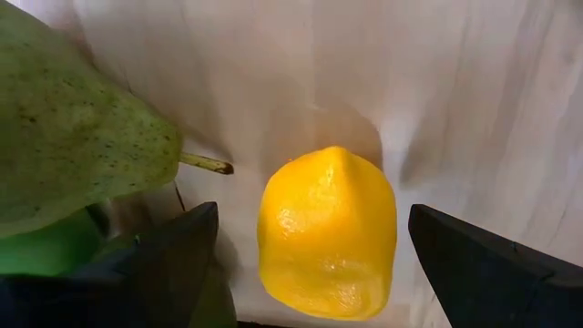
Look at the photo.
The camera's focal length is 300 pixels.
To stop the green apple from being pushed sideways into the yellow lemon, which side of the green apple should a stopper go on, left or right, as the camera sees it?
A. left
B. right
B.
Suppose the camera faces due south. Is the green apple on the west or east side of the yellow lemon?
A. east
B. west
A.
